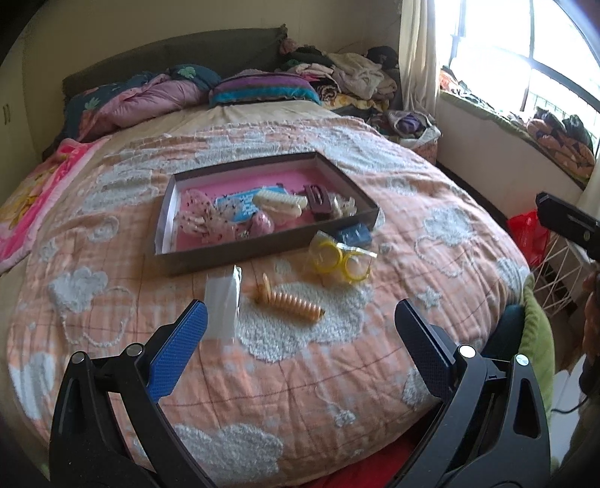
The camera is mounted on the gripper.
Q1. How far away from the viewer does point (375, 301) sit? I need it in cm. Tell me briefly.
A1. The depth of point (375, 301) is 25.4 cm.

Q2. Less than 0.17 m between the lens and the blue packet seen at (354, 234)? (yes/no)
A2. no

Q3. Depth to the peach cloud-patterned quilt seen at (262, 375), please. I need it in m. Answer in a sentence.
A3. Along the camera's viewing axis, the peach cloud-patterned quilt seen at (262, 375) is 0.189 m out.

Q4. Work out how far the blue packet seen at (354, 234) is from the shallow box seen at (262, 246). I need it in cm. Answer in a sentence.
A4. The Euclidean distance from the blue packet seen at (354, 234) to the shallow box seen at (262, 246) measures 11.8 cm.

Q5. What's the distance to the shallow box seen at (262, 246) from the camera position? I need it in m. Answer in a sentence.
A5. The shallow box seen at (262, 246) is at a depth of 0.273 m.

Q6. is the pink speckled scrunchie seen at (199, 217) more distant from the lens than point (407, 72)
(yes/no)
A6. no

